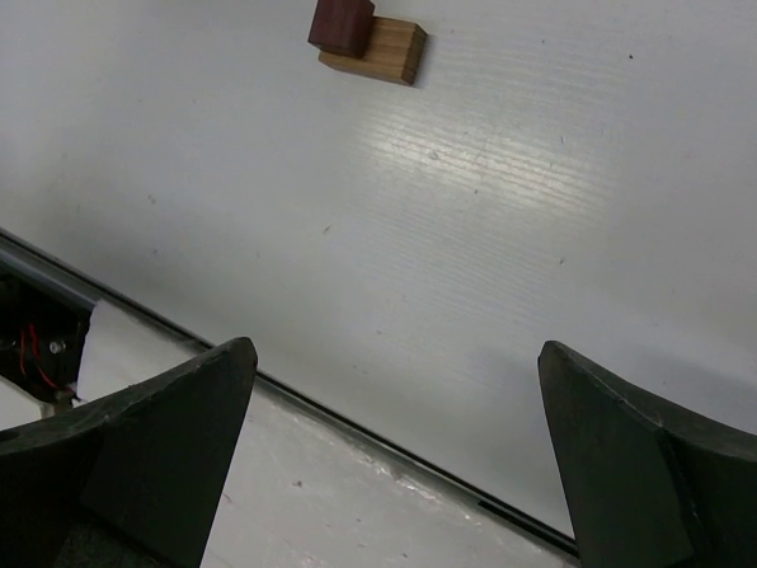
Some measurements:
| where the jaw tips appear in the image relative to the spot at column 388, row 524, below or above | above |
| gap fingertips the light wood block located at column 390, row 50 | 8 inches |
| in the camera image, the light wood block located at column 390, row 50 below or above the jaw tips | above |
